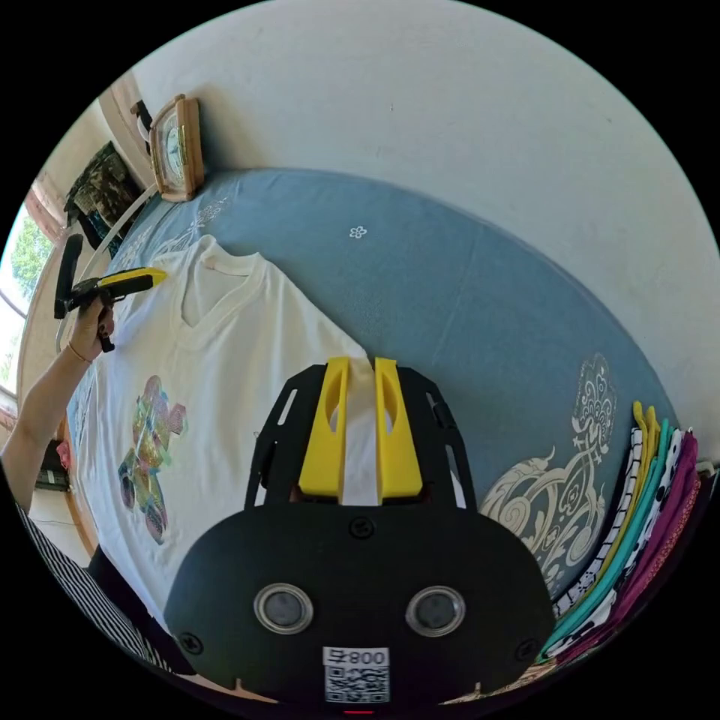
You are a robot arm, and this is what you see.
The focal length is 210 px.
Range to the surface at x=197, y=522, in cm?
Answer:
approx. 18.2 cm
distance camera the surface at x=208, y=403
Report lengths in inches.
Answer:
approx. 8.7 in
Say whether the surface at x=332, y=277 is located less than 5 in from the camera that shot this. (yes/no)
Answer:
no
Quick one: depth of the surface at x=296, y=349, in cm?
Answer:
approx. 22.6 cm
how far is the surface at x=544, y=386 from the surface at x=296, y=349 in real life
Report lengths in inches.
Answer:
approx. 11.5 in
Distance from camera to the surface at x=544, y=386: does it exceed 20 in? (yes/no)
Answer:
no
